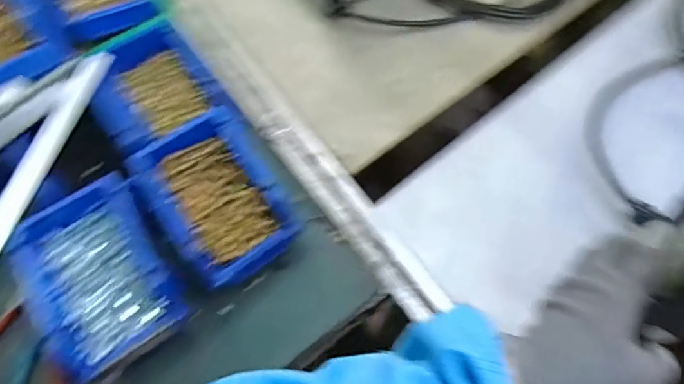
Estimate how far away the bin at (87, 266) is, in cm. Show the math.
Endpoints: (51, 206), (136, 356)
Actual size ≈ 16.8 cm
Size in pixels = √((136 − 51)² + (356 − 206)²) = 172 px
Focal length ≈ 500 px
Depth = focal length × actual size / size in pixels = 500 × 16.8 / 172 = 48.8 cm
